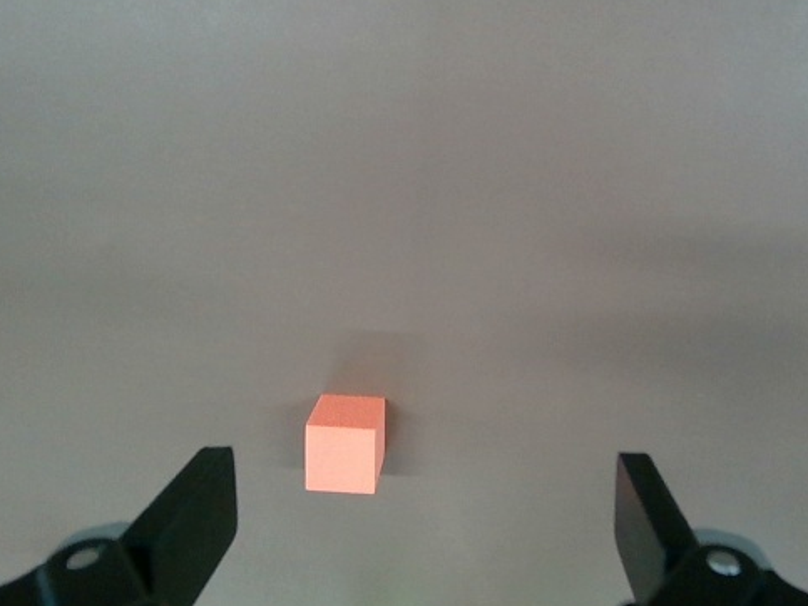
### what is distance of the orange block to the camera
Options: 36.2 cm | 55.7 cm | 23.6 cm | 15.3 cm
55.7 cm

### Where does the orange block sit, left or right, with respect to the gripper?
Options: right | left
left

